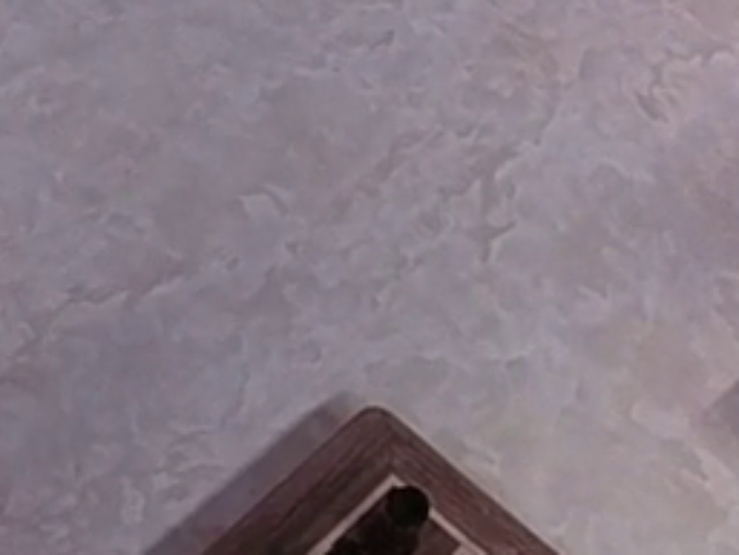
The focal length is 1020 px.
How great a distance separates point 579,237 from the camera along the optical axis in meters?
0.448

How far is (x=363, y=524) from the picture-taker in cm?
32.3

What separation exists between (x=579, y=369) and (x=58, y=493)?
0.683 ft

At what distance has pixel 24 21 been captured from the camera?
468 millimetres

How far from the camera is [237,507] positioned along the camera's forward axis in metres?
0.344

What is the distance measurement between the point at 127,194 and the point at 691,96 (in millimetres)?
303

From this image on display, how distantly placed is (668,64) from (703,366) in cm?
20.1

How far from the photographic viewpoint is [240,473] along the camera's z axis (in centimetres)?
35.3

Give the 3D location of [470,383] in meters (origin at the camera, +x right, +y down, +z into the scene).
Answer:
(0.039, 0.041, 0.392)

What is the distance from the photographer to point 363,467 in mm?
336

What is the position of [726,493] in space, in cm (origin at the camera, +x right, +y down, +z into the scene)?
(14.1, 8.7, 38.1)

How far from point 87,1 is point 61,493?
26.2 cm

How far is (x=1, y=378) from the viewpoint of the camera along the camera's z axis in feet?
1.171

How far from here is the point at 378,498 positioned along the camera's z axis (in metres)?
0.329

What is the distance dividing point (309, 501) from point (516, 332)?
127mm

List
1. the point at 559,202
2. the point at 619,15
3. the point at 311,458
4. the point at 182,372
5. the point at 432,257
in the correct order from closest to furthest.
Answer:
the point at 311,458
the point at 182,372
the point at 432,257
the point at 559,202
the point at 619,15

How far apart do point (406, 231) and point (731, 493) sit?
0.174 m

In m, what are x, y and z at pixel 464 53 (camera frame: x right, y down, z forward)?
(0.048, -0.115, 0.512)

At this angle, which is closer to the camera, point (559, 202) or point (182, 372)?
point (182, 372)

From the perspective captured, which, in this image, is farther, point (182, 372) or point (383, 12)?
point (383, 12)

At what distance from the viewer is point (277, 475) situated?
1.163 feet

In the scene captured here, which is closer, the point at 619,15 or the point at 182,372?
the point at 182,372

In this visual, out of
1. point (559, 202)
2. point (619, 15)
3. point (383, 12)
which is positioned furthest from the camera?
point (619, 15)
